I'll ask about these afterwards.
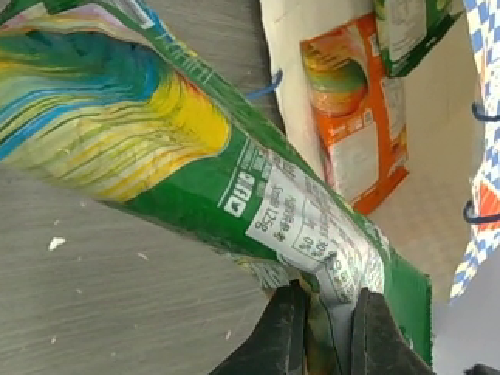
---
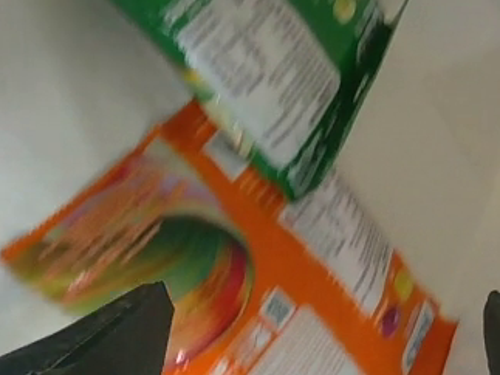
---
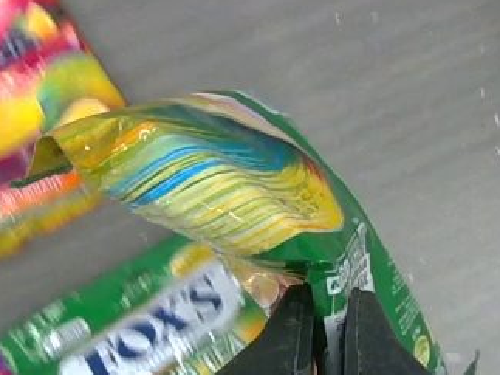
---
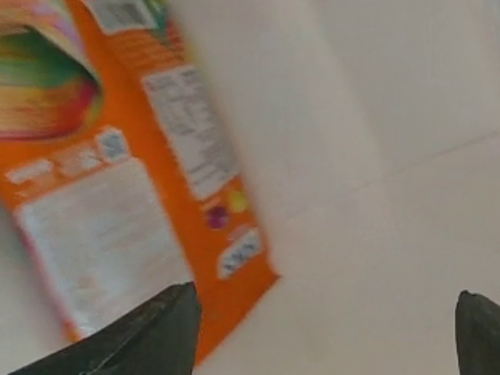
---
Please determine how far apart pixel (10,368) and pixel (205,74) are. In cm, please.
17
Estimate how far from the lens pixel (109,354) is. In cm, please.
10
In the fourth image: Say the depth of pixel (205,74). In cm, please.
34
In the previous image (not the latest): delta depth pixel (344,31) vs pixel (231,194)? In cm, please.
23
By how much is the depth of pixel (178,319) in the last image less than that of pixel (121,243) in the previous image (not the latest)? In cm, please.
20
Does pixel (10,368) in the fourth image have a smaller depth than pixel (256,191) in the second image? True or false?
false
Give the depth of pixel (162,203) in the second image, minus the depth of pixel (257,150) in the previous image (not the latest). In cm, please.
9
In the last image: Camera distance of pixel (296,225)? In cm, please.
36
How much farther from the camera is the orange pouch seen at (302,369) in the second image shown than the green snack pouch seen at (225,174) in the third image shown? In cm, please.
12
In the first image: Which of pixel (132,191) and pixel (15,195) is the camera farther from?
pixel (15,195)
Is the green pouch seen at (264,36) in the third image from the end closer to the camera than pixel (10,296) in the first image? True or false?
true
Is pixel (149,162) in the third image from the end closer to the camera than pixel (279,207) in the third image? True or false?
false
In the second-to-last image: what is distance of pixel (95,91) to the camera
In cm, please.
33
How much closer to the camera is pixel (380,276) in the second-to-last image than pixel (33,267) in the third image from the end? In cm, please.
5
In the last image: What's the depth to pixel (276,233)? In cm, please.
36
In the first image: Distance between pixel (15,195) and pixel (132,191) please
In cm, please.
27
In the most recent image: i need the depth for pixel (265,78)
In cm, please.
36
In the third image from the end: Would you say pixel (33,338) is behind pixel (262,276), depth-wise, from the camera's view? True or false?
false
